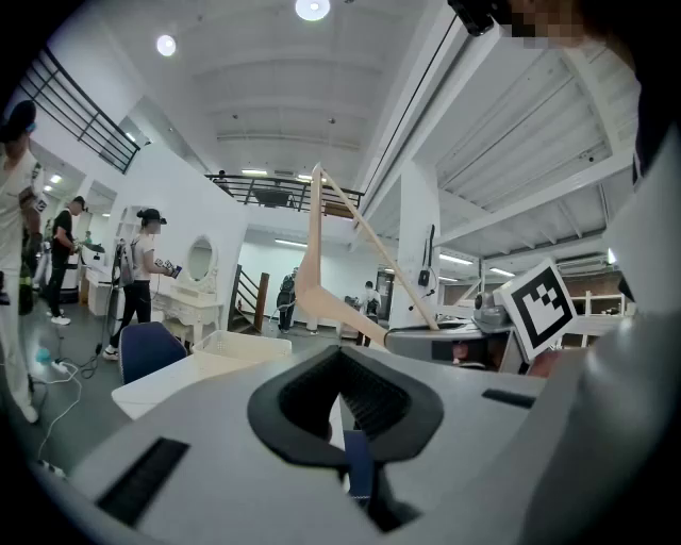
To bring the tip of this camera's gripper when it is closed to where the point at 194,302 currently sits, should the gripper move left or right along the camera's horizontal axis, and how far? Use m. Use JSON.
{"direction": "left", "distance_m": 1.621}

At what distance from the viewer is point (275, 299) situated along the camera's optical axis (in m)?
4.541

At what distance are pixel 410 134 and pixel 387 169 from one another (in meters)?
0.539

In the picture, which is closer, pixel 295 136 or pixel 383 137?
pixel 383 137

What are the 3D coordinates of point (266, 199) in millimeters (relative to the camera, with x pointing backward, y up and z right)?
(-3854, 1883, -1960)

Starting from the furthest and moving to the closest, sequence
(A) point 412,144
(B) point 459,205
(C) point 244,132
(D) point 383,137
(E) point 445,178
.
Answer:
1. (C) point 244,132
2. (D) point 383,137
3. (B) point 459,205
4. (E) point 445,178
5. (A) point 412,144

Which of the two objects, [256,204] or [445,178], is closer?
[445,178]

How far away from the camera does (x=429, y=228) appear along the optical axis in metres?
1.059

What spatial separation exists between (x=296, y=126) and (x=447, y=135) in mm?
5206

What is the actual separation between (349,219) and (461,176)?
8.756 ft

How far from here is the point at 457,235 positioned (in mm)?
784

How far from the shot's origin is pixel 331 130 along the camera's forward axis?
4.115m

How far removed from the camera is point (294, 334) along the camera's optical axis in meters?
3.601

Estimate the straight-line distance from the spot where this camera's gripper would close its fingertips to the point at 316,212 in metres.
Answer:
0.220

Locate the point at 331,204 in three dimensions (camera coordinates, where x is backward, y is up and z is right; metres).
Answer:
(-3.893, 1.658, -0.225)

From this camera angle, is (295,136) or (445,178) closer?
(445,178)

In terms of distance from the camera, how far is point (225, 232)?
185.0cm

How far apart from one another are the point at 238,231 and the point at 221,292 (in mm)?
828

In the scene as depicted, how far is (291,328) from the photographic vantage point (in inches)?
158.97

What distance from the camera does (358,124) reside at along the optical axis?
12.382ft

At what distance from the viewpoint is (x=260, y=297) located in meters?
3.229

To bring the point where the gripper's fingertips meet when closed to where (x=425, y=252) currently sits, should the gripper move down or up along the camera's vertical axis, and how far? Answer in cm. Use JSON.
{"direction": "up", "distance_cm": 17.7}

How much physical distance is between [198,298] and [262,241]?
3.373 metres

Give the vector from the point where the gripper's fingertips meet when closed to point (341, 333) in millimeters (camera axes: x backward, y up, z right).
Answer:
(-4225, -1732, 11)

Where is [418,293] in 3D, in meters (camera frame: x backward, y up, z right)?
(-1.024, -0.157, 0.533)

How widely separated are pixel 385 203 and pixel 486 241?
4.729 feet

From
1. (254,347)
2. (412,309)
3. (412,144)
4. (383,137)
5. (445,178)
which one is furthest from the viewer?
(383,137)
